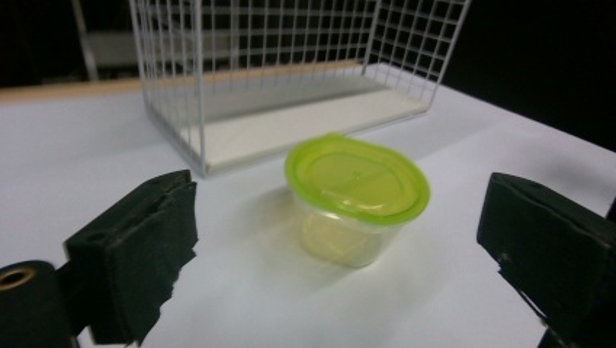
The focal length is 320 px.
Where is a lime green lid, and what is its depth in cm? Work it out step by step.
Position in the image: (356, 197)
Endpoints: (286, 159), (427, 200)
Apparent size = sqrt((427 - 286)^2 + (200 - 159)^2) = 147 px
Actual size: about 9.7 cm
Distance from the camera = focal length * actual size / apparent size = 320 * 9.7 / 147 = 21.1 cm
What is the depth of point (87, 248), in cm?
5.6
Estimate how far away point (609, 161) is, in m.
0.454
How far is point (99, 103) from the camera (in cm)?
39.0
